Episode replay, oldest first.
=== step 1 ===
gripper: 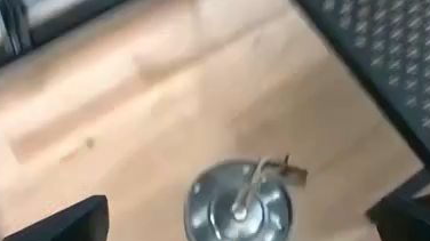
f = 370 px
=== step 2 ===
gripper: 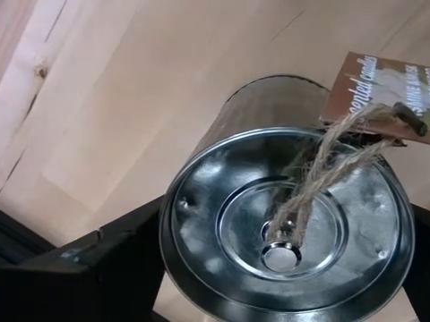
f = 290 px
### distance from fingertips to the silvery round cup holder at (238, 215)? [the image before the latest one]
Approx. 199 mm

